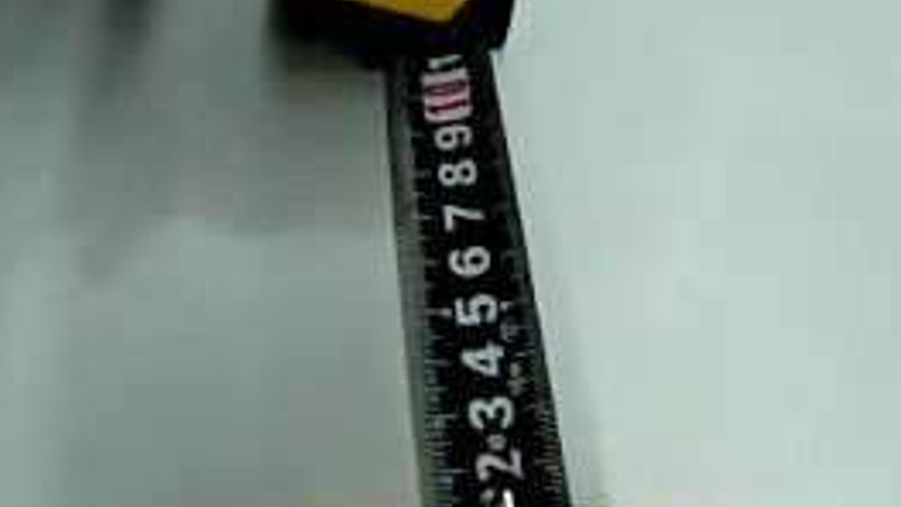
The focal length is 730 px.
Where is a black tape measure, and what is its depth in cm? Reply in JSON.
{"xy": [488, 433], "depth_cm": 11.3}
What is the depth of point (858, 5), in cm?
18.2
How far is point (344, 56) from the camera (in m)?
0.185
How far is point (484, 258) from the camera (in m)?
0.126
